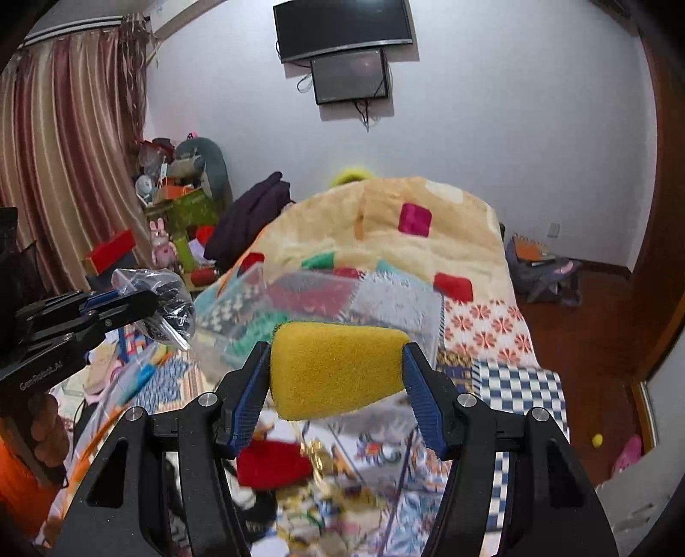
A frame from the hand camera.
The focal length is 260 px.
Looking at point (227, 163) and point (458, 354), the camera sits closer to point (458, 354).
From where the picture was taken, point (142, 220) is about 1.468m away.
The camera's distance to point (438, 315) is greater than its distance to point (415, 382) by 0.172m.
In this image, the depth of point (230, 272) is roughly 0.719m.
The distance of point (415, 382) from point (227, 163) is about 1.943m.
